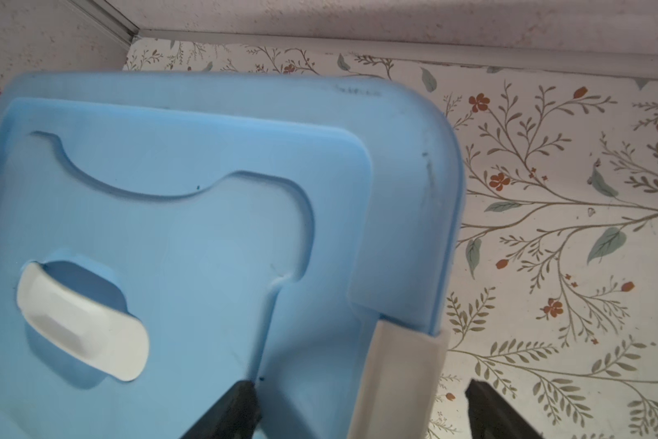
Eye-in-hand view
**lateral/vertical alignment correction for the blue lid
[inches] Roughly is fine.**
left 1 and up 2

